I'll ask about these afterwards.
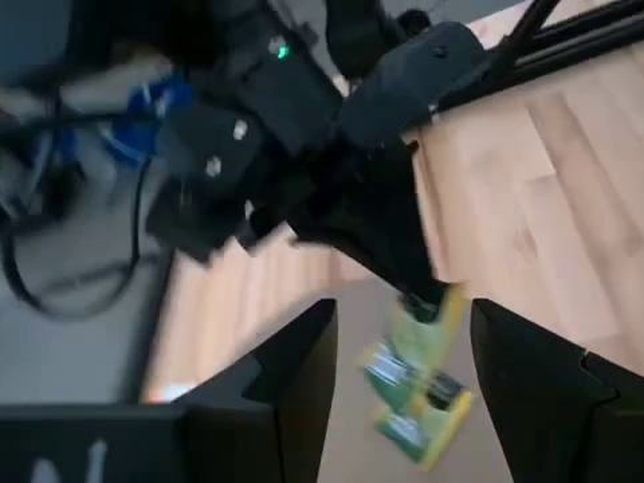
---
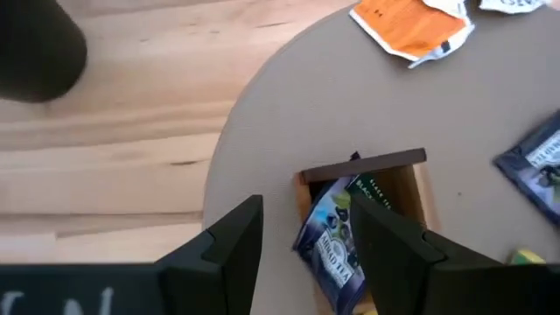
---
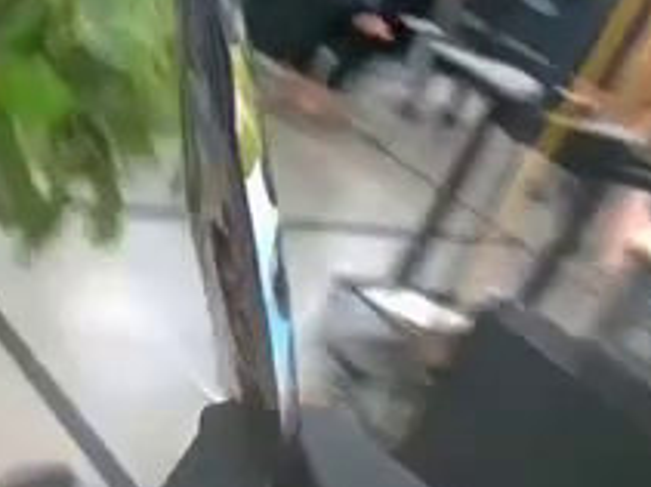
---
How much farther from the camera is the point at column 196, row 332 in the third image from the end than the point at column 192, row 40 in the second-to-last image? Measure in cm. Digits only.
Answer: 33.1
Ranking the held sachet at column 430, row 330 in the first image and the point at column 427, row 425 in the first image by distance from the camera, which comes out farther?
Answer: point at column 427, row 425 in the first image
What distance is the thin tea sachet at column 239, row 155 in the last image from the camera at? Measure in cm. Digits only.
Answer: 10.6
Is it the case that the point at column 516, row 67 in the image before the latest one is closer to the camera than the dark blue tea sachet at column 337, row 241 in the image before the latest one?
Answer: No
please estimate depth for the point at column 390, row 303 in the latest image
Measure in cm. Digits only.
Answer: 349.4
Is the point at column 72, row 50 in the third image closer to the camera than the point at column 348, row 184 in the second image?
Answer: No
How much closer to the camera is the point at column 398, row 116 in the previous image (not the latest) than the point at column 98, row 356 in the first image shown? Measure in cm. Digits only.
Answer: 176.2
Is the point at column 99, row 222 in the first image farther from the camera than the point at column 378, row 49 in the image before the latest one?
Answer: Yes
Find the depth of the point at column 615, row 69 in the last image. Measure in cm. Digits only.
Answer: 290.6
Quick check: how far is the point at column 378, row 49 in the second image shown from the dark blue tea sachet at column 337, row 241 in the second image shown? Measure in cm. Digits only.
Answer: 16.0
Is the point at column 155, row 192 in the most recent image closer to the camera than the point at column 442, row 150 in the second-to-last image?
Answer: No
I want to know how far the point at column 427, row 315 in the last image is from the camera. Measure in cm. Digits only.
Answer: 344.9
